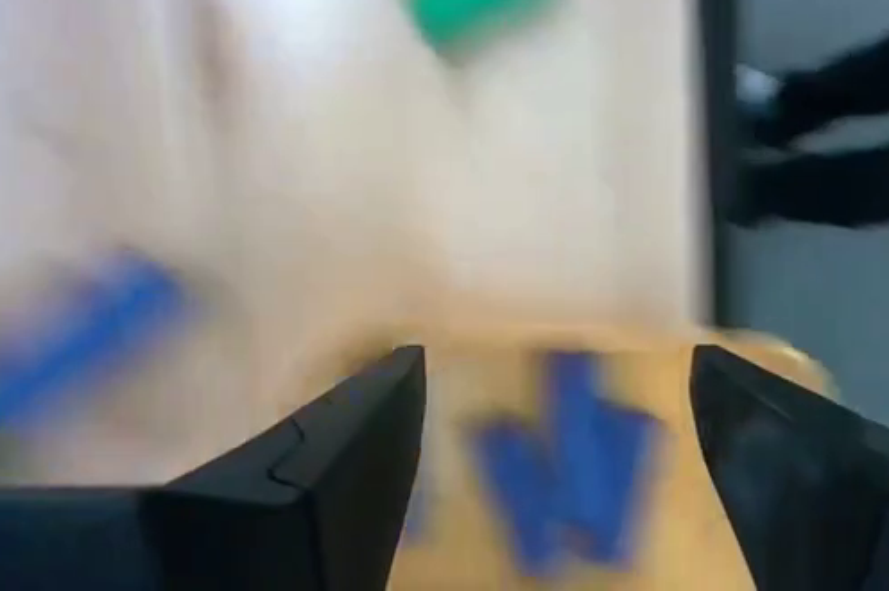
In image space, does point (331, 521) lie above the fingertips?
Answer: no
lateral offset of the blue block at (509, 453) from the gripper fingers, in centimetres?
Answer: left by 1.1 centimetres
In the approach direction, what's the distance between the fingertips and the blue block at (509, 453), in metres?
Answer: approximately 0.124 metres
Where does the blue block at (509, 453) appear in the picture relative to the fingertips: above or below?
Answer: below
